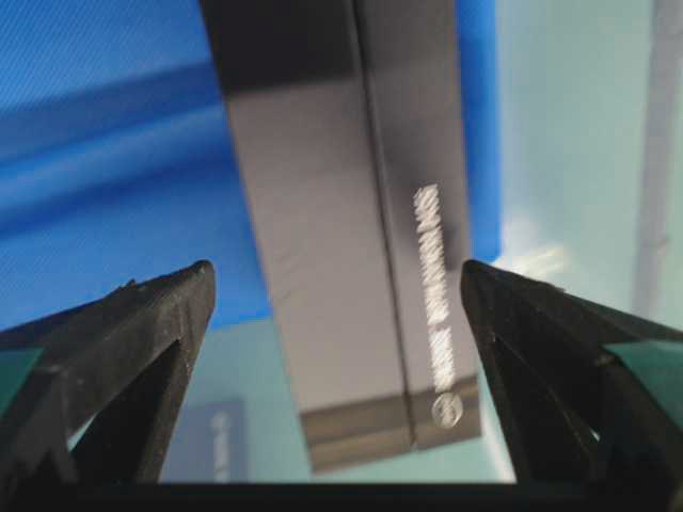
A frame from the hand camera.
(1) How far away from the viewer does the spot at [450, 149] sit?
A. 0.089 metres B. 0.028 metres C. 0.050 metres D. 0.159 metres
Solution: D
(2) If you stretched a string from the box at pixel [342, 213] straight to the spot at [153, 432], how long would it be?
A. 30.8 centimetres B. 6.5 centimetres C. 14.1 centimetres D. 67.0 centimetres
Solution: B
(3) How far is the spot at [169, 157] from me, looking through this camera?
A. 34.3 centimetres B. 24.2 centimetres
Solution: B
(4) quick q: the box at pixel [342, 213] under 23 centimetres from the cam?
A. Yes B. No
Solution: A
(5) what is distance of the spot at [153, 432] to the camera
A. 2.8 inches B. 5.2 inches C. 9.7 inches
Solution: B
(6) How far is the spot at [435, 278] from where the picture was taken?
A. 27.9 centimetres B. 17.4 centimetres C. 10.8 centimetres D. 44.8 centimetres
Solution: B
